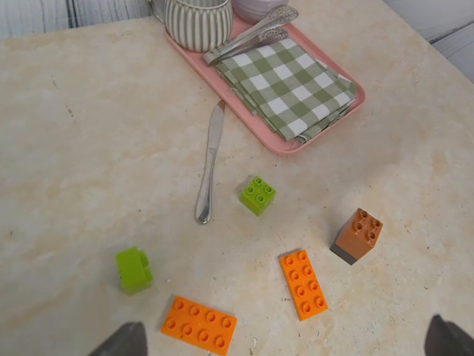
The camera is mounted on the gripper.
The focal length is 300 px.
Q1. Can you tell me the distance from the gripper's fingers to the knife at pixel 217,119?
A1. Looks like 13.8 inches.

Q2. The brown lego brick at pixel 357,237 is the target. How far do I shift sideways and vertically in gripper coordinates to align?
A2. The gripper should go 3.2 inches to the right and 4.7 inches down.

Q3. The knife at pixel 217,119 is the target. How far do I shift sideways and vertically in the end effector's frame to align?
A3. To center the knife at pixel 217,119 on the tool axis, the gripper moves 3.4 inches to the left and 2.1 inches down.

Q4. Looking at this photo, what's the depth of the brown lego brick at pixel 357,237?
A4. Looks like 12.3 inches.

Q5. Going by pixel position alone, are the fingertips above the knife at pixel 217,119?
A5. No.

